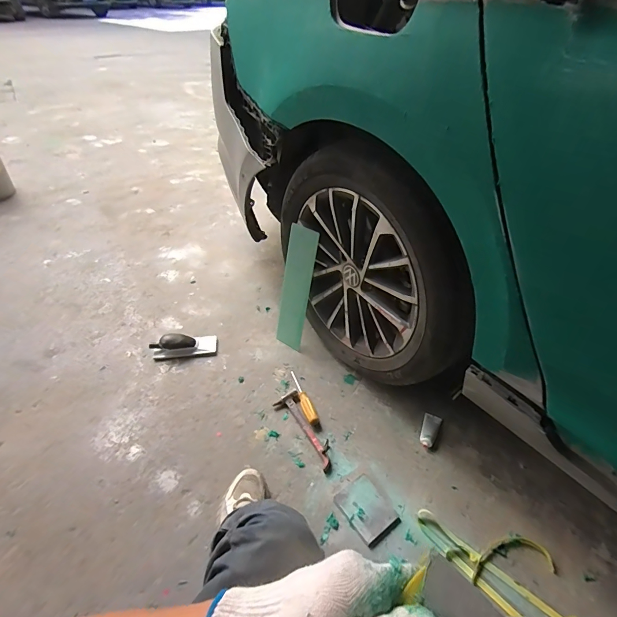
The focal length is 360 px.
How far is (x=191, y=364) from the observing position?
111.7cm

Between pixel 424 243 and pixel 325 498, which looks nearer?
pixel 424 243

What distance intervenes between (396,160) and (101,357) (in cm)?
102.7

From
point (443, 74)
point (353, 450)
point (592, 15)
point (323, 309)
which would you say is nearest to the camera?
point (592, 15)

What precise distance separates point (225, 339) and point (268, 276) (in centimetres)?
34.7

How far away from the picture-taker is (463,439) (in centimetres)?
93.2

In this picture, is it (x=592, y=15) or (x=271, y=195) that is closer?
(x=592, y=15)

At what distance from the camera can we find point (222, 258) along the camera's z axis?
155.4 centimetres

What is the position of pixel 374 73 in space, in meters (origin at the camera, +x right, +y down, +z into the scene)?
(0.112, -0.397, 0.611)

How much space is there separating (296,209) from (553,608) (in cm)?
103.1

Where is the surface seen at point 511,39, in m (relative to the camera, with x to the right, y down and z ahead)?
(0.262, -0.347, 0.467)

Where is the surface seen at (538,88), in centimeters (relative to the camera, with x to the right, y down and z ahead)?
(28.8, -27.6, 45.4)

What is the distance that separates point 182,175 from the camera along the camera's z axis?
2.125m

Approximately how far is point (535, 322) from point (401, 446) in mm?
511

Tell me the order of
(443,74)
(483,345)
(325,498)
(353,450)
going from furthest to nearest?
(353,450) → (325,498) → (483,345) → (443,74)

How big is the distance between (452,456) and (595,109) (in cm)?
77.0

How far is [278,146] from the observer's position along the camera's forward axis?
3.194 ft

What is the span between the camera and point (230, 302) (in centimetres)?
134.6

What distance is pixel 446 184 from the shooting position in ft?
1.894

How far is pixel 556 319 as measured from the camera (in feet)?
1.743

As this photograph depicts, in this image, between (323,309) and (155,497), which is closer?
(155,497)

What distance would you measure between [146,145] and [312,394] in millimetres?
2315

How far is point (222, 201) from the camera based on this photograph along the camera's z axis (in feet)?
6.181
